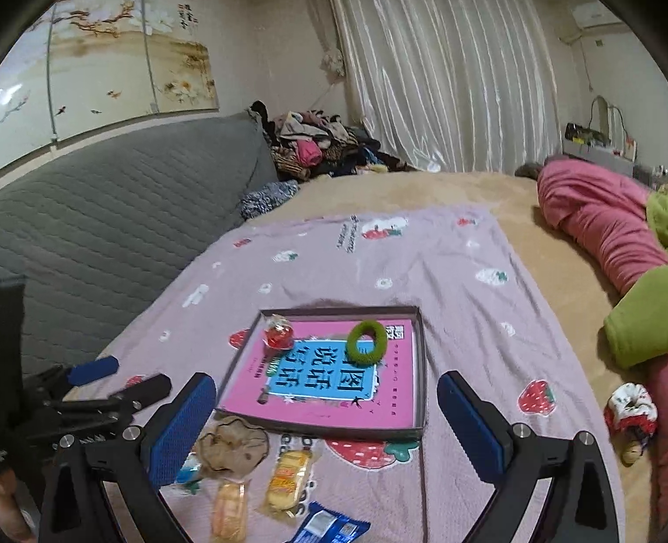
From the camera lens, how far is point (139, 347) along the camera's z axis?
1.629ft

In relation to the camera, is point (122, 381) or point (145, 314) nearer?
point (122, 381)

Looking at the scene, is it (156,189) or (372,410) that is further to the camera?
(156,189)

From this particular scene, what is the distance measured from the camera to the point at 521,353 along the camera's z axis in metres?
0.333

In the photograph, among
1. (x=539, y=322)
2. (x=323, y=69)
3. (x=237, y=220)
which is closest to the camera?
(x=539, y=322)

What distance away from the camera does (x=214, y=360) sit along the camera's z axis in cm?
45.3

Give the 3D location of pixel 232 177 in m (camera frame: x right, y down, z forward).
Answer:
(-0.514, -0.489, 1.253)

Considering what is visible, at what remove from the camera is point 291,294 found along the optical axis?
0.577m

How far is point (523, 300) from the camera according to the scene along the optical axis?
0.428m

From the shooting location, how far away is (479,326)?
405 mm

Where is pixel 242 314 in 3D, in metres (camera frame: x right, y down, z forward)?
(-0.201, 0.091, 0.559)

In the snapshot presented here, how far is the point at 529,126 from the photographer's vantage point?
1881 millimetres

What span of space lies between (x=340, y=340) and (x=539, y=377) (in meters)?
0.337

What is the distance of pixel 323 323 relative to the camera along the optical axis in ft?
1.622

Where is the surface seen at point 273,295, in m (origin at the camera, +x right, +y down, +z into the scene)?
(-0.137, 0.052, 0.592)

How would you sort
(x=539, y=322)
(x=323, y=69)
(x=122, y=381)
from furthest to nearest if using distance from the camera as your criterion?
(x=323, y=69)
(x=122, y=381)
(x=539, y=322)

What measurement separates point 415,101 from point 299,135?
113.4 cm

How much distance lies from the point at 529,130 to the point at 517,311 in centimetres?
270.0

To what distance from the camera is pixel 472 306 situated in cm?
44.8

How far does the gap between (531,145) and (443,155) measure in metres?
1.064

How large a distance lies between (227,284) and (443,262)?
541 mm

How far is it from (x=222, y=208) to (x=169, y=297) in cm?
61.6
